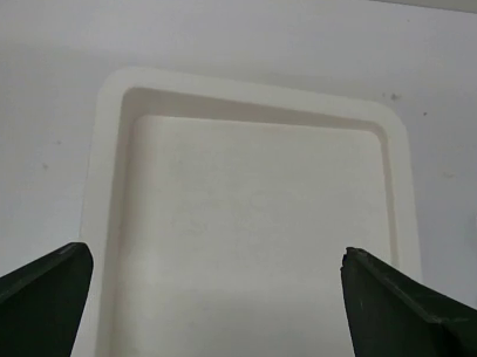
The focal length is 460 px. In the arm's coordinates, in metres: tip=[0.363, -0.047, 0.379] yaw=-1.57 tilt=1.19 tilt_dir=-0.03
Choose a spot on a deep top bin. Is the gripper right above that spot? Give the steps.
Deep top bin: at (108, 212)
Where the gripper would land: (199, 297)
Error right in the image ~ -0.052 m
Error up in the image ~ 0.040 m
Image right, in the arm's axes = (cos(yaw), sin(yaw)) = (cos(-1.57), sin(-1.57)) = (0.001, -1.000)
Image up, in the arm's axes = (-sin(yaw), cos(yaw)) = (1.000, 0.001)
Move = error right * image right + error up * image up = -0.052 * (0.001, -1.000) + 0.040 * (1.000, 0.001) = (0.040, 0.052) m
Target = tip + move = (0.363, -0.047) + (0.040, 0.052) = (0.403, 0.005) m
Distance to move = sqrt(0.040**2 + 0.052**2) = 0.066 m
Lined up (within 0.02 m)? 0.066 >= 0.02, so no
